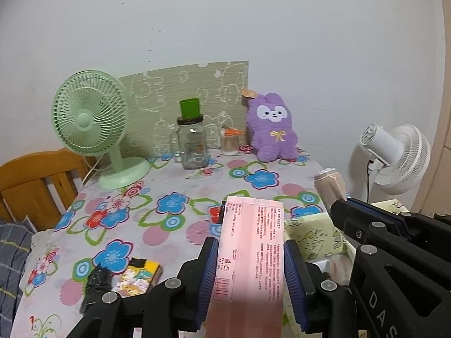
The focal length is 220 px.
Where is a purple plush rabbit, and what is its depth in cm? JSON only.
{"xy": [274, 127], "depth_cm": 58.5}
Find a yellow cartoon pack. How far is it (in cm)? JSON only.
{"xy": [135, 279], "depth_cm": 25.1}
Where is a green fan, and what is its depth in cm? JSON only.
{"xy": [89, 119], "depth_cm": 36.1}
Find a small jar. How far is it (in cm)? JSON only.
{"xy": [230, 141], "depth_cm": 62.6}
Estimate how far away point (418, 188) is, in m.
1.02
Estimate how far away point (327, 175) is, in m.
0.14
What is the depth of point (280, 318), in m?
0.10
